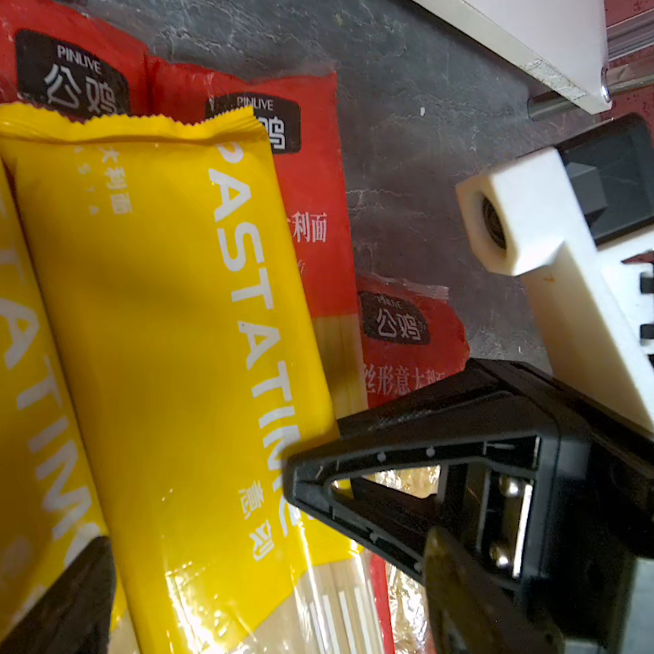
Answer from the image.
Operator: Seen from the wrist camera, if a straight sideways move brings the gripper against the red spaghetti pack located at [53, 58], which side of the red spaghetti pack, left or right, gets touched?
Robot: right
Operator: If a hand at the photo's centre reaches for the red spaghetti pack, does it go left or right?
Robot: left
